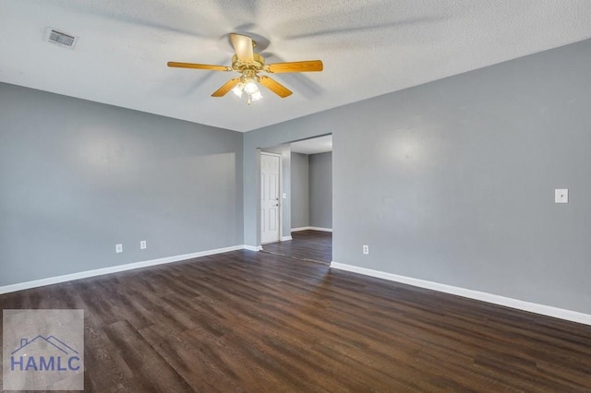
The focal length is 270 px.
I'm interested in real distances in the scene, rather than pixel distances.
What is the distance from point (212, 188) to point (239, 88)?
3.02 metres

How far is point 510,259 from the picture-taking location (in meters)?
2.73

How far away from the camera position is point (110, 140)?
4.02 m

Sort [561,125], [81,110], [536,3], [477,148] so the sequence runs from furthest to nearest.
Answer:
1. [81,110]
2. [477,148]
3. [561,125]
4. [536,3]

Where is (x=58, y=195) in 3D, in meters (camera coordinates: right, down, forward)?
(-3.18, -0.02, 3.56)

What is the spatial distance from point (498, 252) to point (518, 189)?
0.68 m

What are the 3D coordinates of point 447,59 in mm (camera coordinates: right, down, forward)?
(1544, -1394, 2697)

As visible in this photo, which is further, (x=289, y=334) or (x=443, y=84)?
(x=443, y=84)

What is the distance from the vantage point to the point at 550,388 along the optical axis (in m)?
1.58

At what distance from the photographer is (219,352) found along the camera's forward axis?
1965mm

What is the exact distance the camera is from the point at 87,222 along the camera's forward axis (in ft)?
12.5

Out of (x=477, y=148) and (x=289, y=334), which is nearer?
(x=289, y=334)

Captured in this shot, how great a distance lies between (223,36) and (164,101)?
2.04m

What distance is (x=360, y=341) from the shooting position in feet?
6.86

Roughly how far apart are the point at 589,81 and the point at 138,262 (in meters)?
5.88

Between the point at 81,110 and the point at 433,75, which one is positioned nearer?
the point at 433,75

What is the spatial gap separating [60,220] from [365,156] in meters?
4.28

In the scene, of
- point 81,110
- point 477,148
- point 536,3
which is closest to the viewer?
point 536,3

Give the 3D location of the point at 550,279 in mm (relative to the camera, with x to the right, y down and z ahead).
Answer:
(2426, 785, 2521)

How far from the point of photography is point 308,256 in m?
5.06

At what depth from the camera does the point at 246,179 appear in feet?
18.8

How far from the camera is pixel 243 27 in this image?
7.09 feet

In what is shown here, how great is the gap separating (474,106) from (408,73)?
806 millimetres
